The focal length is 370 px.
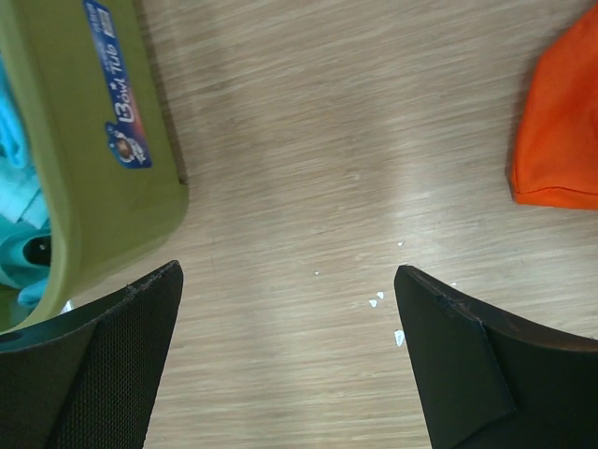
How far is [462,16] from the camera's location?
0.945 ft

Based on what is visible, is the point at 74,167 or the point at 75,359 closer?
the point at 75,359

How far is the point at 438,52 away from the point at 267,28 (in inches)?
5.74

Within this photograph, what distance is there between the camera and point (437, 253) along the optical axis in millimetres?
324

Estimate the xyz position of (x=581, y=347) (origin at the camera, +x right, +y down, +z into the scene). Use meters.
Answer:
(0.051, 0.022, 0.066)

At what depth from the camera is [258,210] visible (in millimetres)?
348

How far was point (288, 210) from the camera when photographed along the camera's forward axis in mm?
342

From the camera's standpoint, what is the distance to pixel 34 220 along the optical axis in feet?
0.840

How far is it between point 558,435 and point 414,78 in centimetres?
29.1

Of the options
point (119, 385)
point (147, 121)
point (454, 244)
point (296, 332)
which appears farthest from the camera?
point (296, 332)

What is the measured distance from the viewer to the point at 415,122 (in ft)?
1.012

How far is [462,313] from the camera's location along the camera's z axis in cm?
9.3

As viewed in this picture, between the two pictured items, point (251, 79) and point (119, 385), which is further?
point (251, 79)

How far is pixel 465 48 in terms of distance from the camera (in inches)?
11.48

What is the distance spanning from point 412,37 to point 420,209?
14.1cm

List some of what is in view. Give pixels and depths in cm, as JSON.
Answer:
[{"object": "orange shirt", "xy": [561, 131], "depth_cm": 28.6}, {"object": "blue sticker", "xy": [117, 103], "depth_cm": 25.8}]

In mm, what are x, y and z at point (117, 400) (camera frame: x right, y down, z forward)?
(-47, 44, 92)

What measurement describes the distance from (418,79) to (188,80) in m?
0.205
